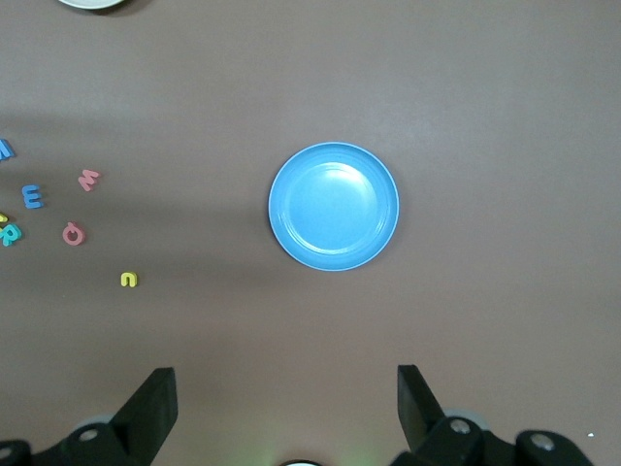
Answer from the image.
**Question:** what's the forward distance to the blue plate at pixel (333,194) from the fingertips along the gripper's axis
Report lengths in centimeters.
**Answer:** ~43.1 cm

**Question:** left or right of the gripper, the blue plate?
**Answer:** Right

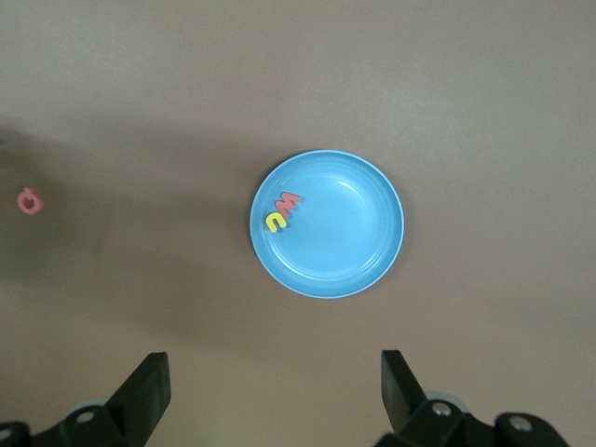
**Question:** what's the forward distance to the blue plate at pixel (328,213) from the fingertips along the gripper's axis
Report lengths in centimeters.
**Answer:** ~32.0 cm

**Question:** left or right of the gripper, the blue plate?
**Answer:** Right

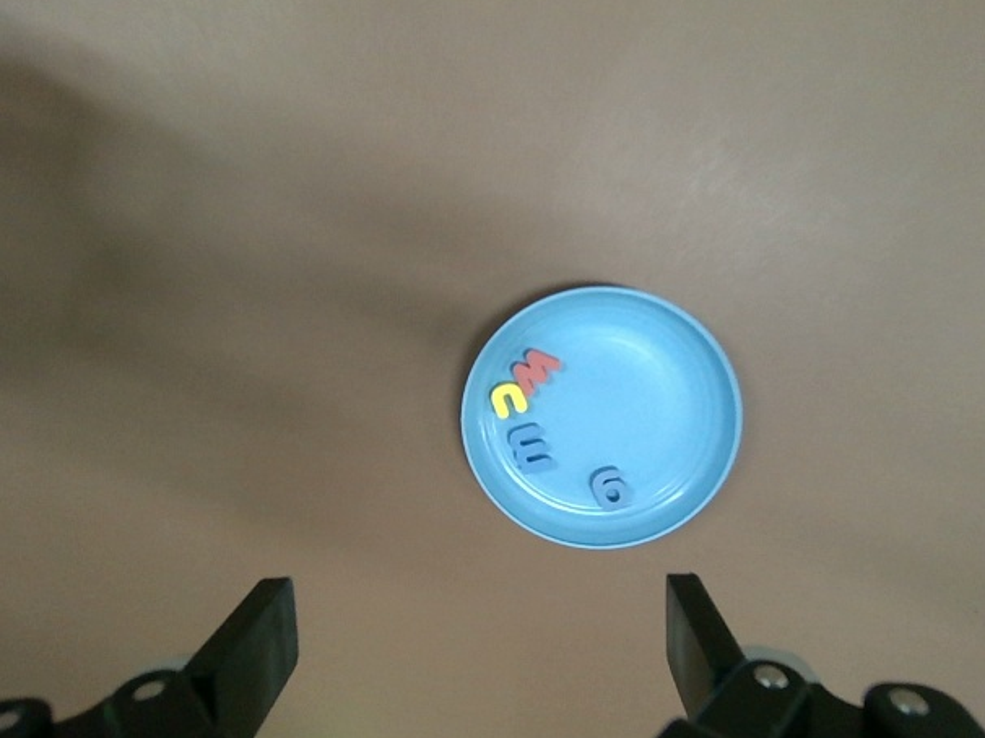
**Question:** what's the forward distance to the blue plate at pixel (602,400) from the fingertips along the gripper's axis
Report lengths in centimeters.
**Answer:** ~29.8 cm

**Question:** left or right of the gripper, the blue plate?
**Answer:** Right

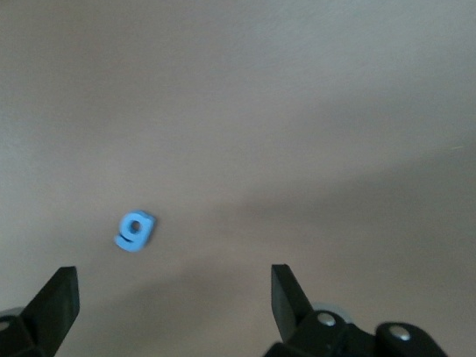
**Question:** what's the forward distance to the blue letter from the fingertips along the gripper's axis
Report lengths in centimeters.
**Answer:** ~11.4 cm

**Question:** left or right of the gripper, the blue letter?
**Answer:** Left

